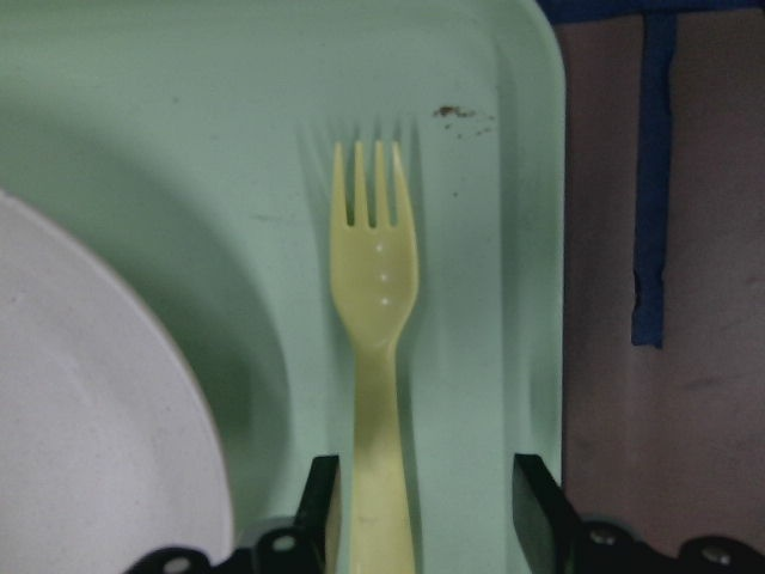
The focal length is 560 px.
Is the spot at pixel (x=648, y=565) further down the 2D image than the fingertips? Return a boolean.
true
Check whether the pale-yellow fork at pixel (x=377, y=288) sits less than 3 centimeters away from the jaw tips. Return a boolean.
false
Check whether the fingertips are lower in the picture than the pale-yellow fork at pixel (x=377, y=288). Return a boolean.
true
